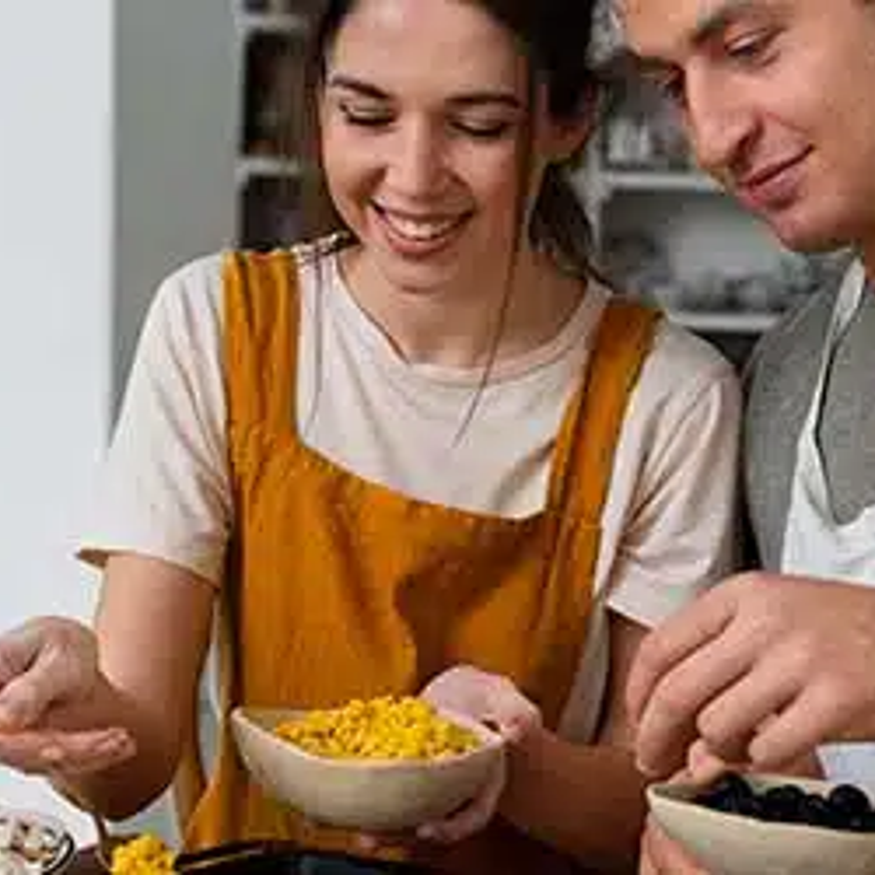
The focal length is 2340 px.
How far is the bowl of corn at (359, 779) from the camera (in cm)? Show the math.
Opposite edges: (239, 753), (503, 757)
Real span ≈ 12.5 cm
Apparent span = √((503 - 239)² + (757 - 753)²) = 264 px
Distance = focal length · real span / apparent span = 2340 · 12.5 / 264 = 110.8 cm
